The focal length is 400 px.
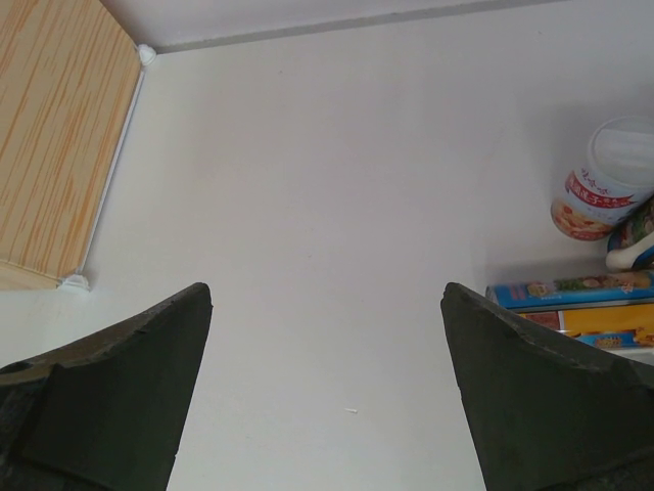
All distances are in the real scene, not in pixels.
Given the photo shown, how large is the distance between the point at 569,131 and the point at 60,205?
628 mm

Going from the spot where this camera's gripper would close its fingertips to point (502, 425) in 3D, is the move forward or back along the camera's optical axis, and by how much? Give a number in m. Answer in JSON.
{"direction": "back", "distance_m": 0.050}

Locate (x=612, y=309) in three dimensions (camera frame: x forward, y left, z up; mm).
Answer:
(327, -233, -53)

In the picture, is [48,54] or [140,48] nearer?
[48,54]

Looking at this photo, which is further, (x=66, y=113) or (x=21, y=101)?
(x=66, y=113)

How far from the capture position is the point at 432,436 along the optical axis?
14.94 inches

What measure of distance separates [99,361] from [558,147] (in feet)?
1.648

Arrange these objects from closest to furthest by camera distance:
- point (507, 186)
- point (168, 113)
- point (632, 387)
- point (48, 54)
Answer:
point (632, 387)
point (507, 186)
point (48, 54)
point (168, 113)

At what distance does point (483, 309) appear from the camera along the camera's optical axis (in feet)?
0.375

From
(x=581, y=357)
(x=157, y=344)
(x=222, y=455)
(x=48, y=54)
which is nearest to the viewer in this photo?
(x=581, y=357)

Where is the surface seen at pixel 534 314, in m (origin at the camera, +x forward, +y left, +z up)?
(0.338, -0.175, -0.059)

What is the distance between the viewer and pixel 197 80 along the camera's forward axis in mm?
622

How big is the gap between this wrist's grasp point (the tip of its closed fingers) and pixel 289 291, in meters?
0.319

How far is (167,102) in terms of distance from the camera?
0.619 metres

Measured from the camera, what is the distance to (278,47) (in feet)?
1.992

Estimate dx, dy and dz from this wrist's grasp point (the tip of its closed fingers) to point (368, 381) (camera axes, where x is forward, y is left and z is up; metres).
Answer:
(0.260, -0.041, -0.123)

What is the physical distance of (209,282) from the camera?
490 millimetres

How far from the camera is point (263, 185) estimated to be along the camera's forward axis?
0.523 metres

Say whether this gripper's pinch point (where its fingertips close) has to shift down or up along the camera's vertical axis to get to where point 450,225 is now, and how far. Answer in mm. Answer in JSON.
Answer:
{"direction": "up", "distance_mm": 39}

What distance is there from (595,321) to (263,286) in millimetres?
333

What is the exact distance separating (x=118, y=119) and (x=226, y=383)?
1.422ft

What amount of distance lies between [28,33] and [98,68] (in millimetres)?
101

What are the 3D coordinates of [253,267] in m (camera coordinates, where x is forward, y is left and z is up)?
(0.485, 0.093, -0.027)

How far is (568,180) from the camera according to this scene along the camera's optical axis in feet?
1.216

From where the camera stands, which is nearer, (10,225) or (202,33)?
(10,225)

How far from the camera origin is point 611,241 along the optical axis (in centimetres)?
39.5

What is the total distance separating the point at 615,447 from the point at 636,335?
0.337m
